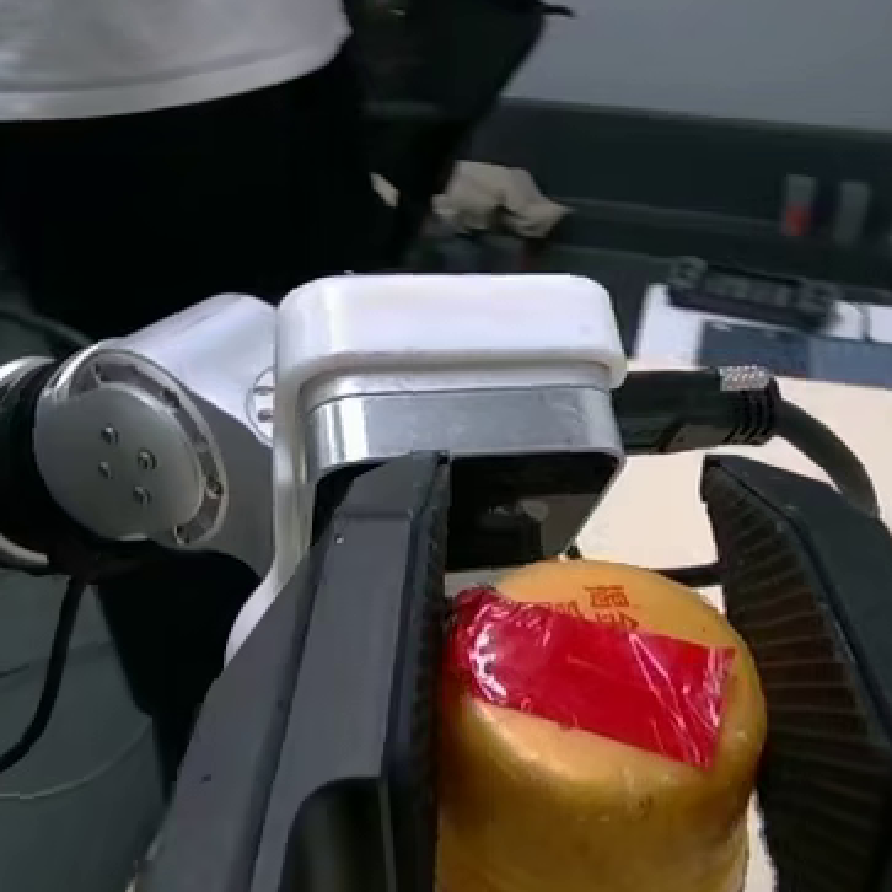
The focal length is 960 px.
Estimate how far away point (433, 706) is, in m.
0.08
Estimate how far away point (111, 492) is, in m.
0.27
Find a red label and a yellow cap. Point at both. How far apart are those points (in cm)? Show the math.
Red label: at (603, 676), depth ≈ 7.7 cm
Yellow cap: at (593, 848), depth ≈ 7.8 cm
Gap in the image plane ≈ 1.4 cm
Depth gap = 7.8 − 7.7 = 0.1 cm
Distance = √(gap in the image plane² + depth gap²) = √(1.4² + 0.1²) = 1.4 cm
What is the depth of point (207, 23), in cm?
72.8
